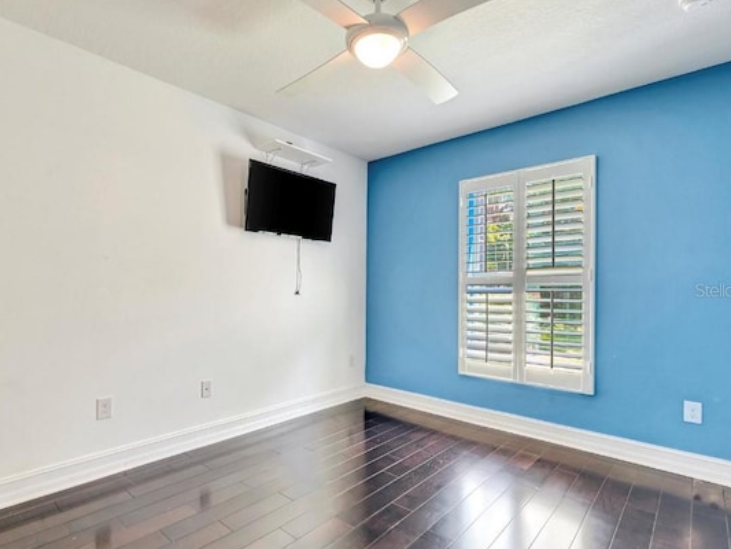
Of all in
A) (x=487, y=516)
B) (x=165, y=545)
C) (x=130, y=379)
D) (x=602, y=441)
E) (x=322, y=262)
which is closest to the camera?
(x=165, y=545)

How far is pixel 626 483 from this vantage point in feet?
8.25

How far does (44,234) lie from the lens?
218 centimetres

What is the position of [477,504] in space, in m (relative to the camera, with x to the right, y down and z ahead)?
(0.59, 1.23, 2.20)

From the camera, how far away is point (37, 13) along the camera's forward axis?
203 centimetres

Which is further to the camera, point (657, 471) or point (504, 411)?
point (504, 411)

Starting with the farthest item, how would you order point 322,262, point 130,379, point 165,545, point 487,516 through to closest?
point 322,262
point 130,379
point 487,516
point 165,545

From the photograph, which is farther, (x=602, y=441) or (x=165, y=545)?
(x=602, y=441)

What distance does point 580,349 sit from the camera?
3061mm

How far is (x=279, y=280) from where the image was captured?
11.4ft

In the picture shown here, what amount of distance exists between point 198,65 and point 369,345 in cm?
296

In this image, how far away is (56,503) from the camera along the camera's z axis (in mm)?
2022

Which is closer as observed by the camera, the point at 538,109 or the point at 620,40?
the point at 620,40

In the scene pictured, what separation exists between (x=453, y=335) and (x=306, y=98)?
233cm

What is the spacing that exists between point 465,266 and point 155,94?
2723 mm

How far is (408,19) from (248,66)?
3.89 ft

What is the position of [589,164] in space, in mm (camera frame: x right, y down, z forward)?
(1591, -785, 3112)

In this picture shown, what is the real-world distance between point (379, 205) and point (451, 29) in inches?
86.5

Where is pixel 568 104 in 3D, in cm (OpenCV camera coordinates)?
(149, -124, 321)

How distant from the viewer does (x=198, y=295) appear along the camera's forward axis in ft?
9.47

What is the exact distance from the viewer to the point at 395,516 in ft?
6.70

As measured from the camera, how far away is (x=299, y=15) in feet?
6.89

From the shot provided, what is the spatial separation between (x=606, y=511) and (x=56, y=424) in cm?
301
